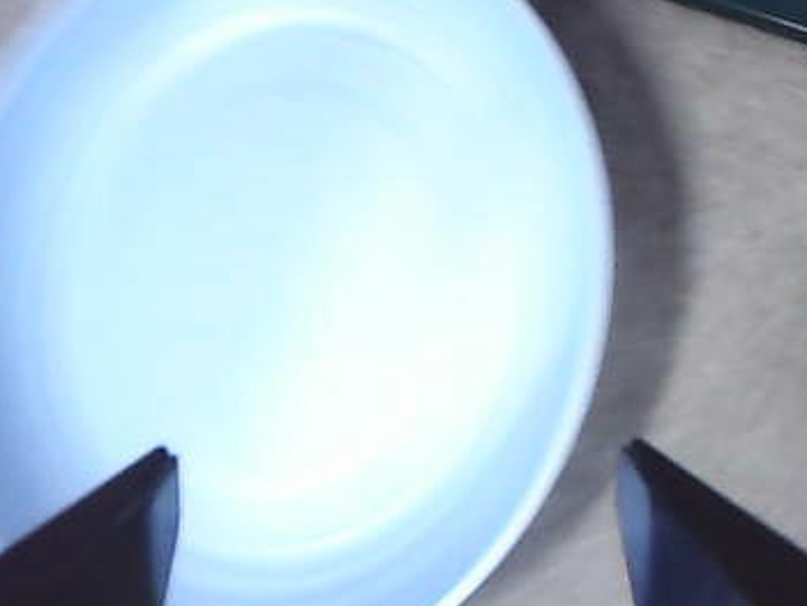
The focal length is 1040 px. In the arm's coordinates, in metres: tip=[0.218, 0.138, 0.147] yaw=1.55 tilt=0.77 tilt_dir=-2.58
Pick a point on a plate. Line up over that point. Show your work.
Plate: pixel (273, 224)
Spot straight below the gripper: (658, 486)
Error right in the picture ≈ -0.100 m
Error up in the picture ≈ 0.068 m
Picture right, in the arm's axes = (cos(yaw), sin(yaw)) = (cos(1.55), sin(1.55)) = (0.021, 1.000)
Picture up, in the arm's axes = (-sin(yaw), cos(yaw)) = (-1.000, 0.021)
Move = error right × picture right + error up × picture up = -0.100 × (0.021, 1.000) + 0.068 × (-1.000, 0.021) = (-0.070, -0.099) m
Target = tip + move = (0.218, 0.138) + (-0.070, -0.099) = (0.148, 0.039) m
Length of the move = √((-0.070)² + (-0.099)²) = 0.121 m
Lined up before the move (within 0.02 m)? 0.121 ≥ 0.02, so no
